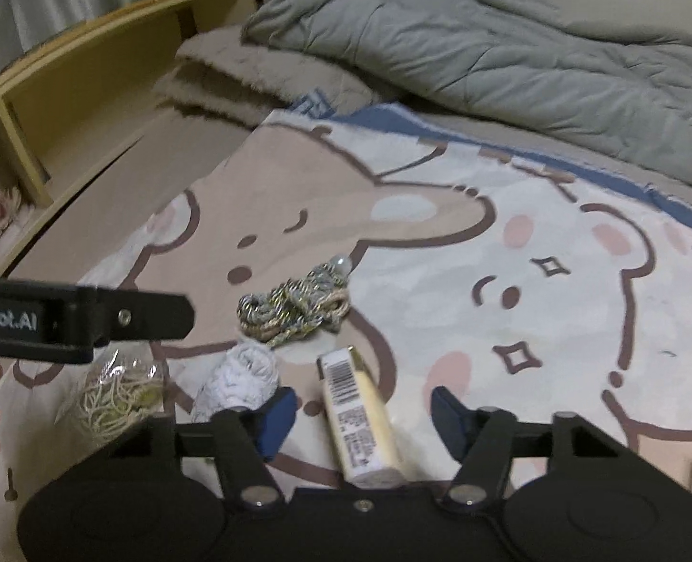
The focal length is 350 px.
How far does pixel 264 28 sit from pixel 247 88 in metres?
0.12

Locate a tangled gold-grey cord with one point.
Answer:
(294, 309)

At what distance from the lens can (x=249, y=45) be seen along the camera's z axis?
53.3 cm

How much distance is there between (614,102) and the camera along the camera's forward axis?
0.40 metres

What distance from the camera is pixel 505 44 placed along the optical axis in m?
0.47

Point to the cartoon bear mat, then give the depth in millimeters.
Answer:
[525,241], 299 millimeters

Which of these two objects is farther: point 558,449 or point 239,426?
point 239,426

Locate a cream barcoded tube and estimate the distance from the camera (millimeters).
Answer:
(359, 417), 169 millimeters

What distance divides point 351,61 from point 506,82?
26.2 centimetres

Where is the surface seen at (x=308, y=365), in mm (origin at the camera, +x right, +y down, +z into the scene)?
(-28, 61, 253)

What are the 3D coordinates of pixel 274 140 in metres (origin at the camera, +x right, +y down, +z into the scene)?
(-0.099, -0.191, 0.453)

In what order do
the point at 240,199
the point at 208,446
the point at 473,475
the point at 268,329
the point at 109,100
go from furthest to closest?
the point at 109,100
the point at 240,199
the point at 268,329
the point at 208,446
the point at 473,475

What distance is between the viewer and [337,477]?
19.3 centimetres

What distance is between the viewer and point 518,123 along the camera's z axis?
0.49 metres

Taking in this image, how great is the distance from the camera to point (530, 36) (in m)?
0.50

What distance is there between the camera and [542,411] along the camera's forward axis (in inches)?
7.73

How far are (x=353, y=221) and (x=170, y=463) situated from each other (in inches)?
12.42

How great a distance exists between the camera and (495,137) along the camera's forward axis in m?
0.48

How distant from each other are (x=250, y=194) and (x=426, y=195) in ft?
0.67

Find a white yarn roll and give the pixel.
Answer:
(244, 377)
